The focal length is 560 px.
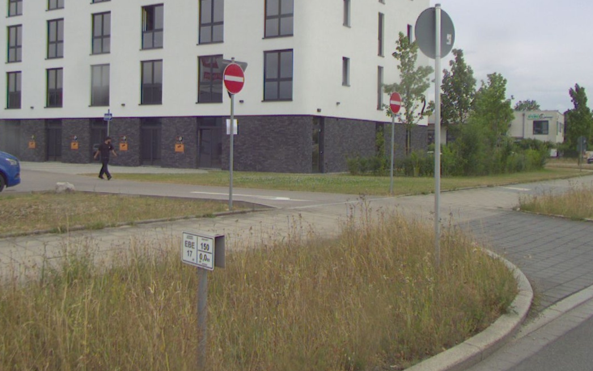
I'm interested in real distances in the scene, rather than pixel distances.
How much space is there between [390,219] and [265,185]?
10038 millimetres

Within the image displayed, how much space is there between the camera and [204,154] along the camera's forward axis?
1234 inches

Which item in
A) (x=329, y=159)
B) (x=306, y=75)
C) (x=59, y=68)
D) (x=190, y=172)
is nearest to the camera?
(x=190, y=172)

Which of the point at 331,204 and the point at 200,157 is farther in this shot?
the point at 200,157

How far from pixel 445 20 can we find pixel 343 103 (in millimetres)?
24534

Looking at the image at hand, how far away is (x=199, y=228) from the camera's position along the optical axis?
28.4 ft

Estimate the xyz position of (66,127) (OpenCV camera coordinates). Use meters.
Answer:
(-14.96, -3.54, 34.73)

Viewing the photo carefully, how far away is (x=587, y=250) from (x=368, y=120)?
2557 cm

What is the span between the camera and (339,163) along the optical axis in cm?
3126

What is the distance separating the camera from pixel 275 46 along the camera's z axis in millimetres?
28730

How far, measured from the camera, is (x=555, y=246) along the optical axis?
8.92m

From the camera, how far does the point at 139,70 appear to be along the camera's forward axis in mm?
32210

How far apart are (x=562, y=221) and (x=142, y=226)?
792cm

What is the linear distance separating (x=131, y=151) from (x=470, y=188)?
816 inches

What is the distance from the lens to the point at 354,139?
107ft

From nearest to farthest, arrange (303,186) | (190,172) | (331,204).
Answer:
(331,204) < (303,186) < (190,172)

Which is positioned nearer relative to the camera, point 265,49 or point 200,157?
point 265,49

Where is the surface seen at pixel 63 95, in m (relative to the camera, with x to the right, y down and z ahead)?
(-15.22, -5.64, 34.72)

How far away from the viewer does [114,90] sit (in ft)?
108

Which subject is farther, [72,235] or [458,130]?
[458,130]

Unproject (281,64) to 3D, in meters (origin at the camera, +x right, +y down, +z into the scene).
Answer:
(-0.80, -6.03, 29.12)

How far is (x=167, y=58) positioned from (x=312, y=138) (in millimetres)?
9775

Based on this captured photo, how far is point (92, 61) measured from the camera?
3363cm
